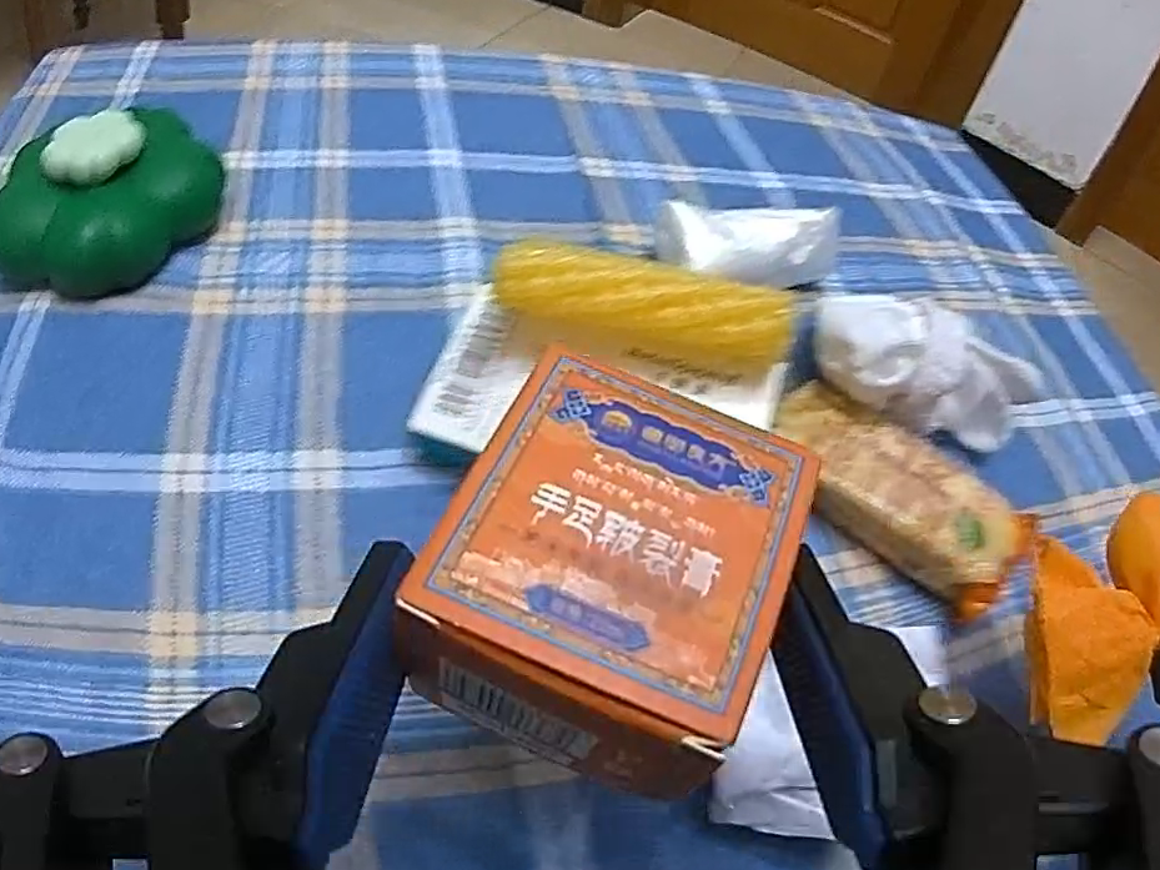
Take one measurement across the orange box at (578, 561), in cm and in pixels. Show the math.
Actual size ≈ 4.3 cm
Edge pixels: (449, 507), (769, 642)
Size in pixels = √((769 - 449)² + (642 - 507)²) = 347 px
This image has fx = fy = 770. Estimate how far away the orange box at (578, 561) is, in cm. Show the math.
Distance from the camera = focal length · actual size / size in pixels = 770 · 4.3 / 347 = 9.5 cm
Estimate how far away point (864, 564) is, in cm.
21.6
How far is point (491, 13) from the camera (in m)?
1.749
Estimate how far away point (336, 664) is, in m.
0.083
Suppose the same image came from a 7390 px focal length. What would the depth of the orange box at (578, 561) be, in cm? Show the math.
Distance from the camera = focal length · actual size / size in pixels = 7390 · 4.3 / 347 = 91.6 cm
